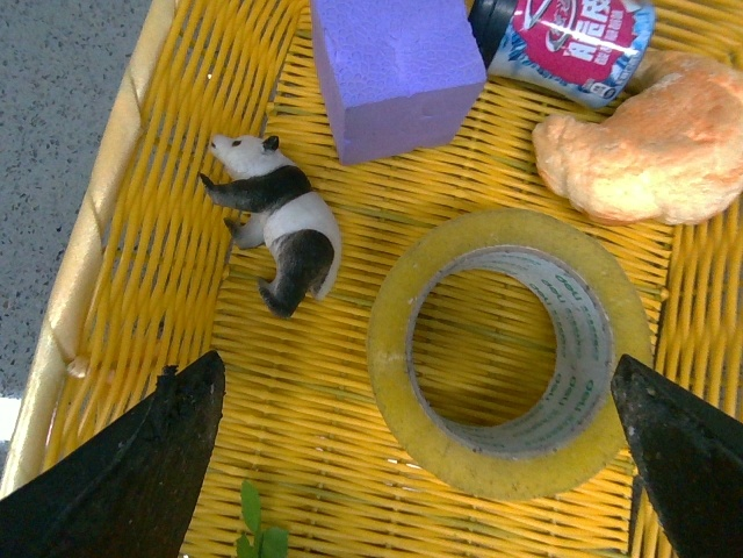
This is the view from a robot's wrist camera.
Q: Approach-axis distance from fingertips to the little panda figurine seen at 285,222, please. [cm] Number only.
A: 10.0
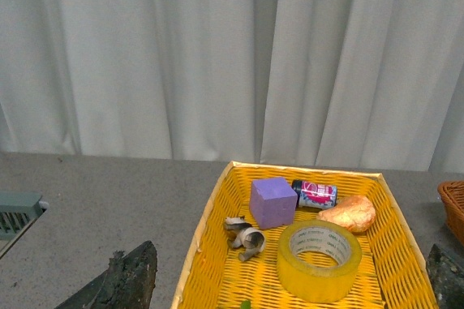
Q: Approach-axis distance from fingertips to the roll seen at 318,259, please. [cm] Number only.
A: 28.9
